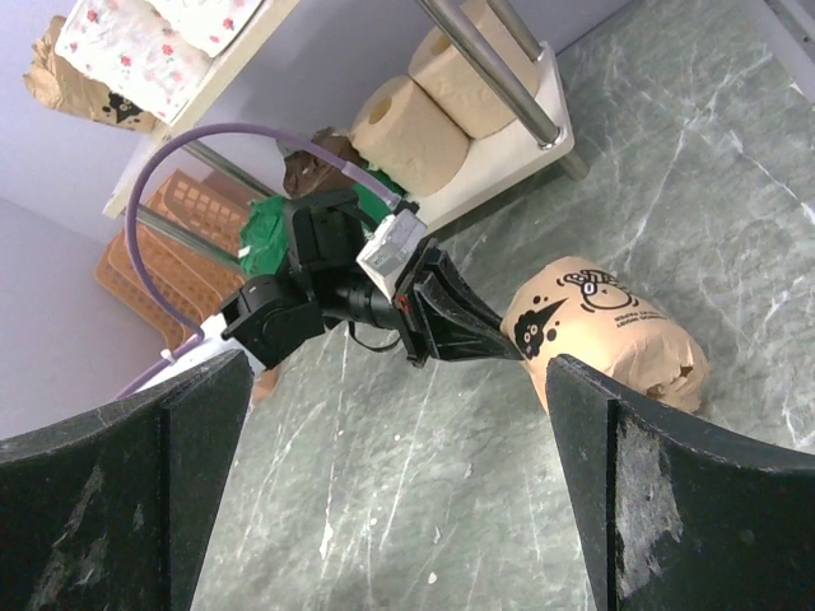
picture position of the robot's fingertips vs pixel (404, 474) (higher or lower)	higher
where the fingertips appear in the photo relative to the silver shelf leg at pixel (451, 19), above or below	below
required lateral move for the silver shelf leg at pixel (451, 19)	right
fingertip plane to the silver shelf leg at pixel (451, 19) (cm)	37.8
